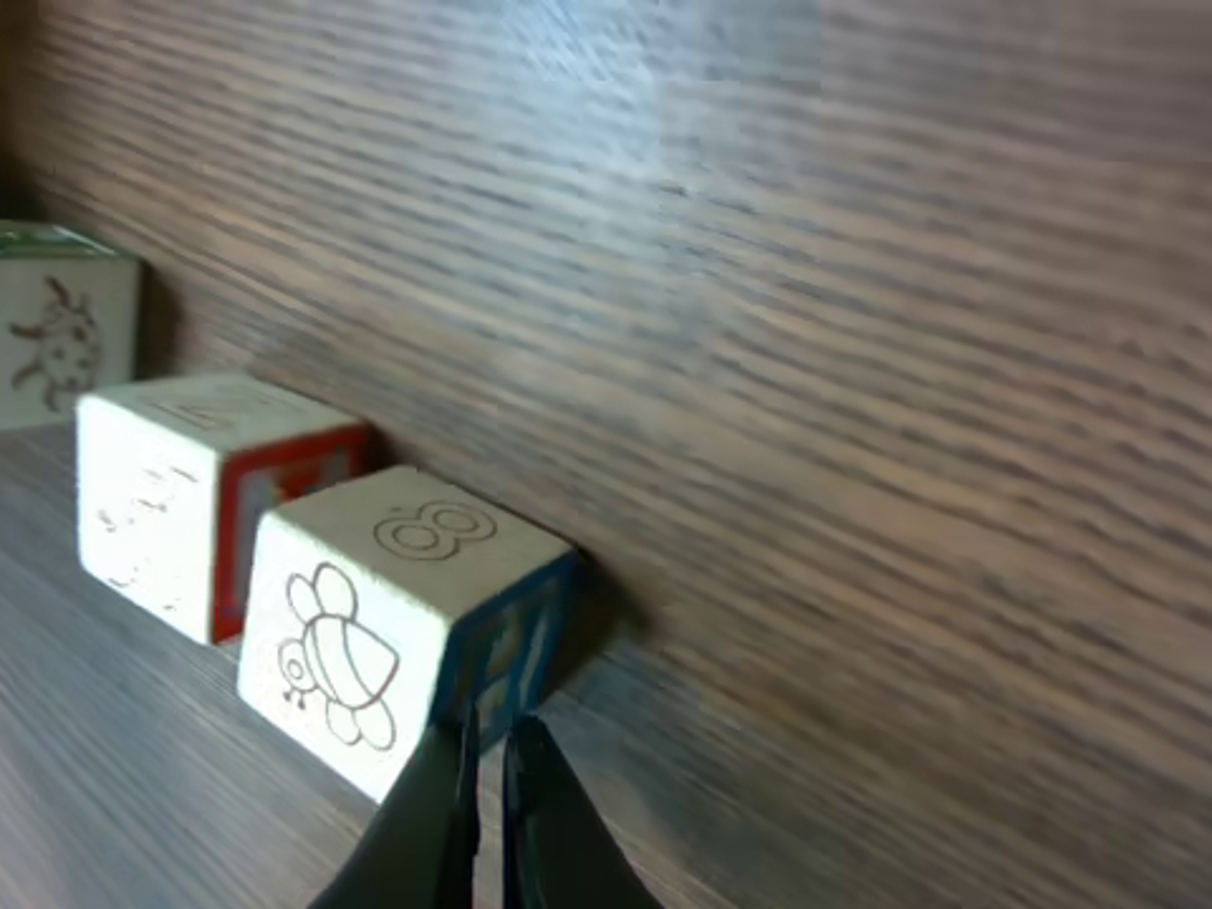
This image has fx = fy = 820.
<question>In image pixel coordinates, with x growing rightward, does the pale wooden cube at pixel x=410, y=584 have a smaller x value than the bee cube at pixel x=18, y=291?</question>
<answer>no</answer>
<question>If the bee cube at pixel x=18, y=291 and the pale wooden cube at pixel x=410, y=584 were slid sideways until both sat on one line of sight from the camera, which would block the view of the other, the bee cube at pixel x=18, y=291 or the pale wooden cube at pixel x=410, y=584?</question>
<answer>the pale wooden cube</answer>
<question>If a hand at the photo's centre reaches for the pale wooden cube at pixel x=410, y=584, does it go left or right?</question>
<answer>left</answer>
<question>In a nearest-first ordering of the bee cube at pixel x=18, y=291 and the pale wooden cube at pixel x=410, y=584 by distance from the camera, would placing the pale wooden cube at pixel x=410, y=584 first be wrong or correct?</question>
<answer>correct</answer>
